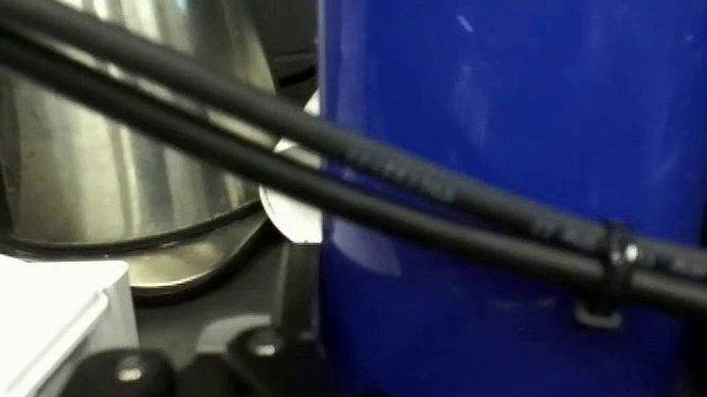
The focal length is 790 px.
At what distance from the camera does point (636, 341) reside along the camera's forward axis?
12.6 cm

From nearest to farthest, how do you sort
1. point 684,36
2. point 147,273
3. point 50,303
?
point 684,36 → point 50,303 → point 147,273

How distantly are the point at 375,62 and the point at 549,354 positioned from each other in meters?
0.052

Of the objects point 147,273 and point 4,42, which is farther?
point 147,273

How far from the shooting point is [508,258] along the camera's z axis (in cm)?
10.4

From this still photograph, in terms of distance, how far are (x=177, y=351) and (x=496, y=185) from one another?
207mm

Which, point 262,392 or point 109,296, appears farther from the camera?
point 109,296

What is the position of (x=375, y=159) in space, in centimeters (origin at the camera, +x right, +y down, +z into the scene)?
(0.3, -0.5, 10.3)

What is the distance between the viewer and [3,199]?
344 millimetres

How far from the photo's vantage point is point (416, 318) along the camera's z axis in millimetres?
125

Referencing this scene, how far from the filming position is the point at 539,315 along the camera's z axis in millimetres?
120

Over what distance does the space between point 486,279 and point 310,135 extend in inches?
1.47

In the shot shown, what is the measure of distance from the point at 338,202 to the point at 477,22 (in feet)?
0.105

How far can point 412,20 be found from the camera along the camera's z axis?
11.4 centimetres

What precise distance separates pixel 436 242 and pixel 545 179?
0.020 m

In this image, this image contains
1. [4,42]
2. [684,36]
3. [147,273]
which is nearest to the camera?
[4,42]

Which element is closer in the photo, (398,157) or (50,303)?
(398,157)

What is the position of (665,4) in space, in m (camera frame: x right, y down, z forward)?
(0.043, -0.027, 0.109)

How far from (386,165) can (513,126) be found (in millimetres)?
21

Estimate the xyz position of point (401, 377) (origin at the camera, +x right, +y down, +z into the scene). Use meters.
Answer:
(0.008, 0.029, 0.129)

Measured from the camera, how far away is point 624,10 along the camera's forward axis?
108mm

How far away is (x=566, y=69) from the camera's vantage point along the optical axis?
10.9 centimetres

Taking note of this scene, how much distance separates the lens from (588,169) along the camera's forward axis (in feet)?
0.372
